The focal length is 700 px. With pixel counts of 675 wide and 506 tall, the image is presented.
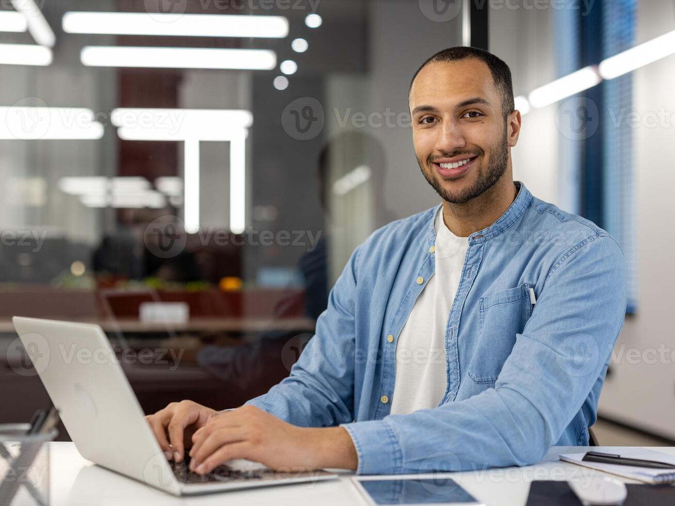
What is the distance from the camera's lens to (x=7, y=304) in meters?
2.73

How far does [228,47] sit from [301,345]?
120cm

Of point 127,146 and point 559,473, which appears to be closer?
point 559,473

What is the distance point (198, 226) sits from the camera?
2710 mm

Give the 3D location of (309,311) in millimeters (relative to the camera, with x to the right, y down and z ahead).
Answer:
(-110, 229, 2772)

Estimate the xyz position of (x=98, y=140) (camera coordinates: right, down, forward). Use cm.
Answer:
(-91, -43, 269)

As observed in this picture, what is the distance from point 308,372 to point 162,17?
175cm

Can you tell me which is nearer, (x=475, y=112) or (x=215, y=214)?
(x=475, y=112)

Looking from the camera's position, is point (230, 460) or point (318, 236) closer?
point (230, 460)

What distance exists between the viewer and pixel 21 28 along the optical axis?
269cm

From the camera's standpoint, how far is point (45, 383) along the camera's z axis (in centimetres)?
115

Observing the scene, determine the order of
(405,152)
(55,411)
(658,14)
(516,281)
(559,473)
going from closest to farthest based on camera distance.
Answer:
(55,411)
(559,473)
(516,281)
(405,152)
(658,14)

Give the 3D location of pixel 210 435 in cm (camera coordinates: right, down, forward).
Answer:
(-19, 27, 106)

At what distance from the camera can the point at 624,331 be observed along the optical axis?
4.60 metres

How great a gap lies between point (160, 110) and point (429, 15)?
1.10 m

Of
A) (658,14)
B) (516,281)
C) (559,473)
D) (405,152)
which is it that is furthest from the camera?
(658,14)

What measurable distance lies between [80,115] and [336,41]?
1.03 m

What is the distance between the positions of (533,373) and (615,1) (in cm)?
391

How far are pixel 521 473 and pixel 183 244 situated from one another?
188cm

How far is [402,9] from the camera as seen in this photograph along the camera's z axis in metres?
2.78

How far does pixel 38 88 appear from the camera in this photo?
2.66m

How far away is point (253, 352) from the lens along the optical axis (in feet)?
9.11

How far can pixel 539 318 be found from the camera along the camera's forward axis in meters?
1.29
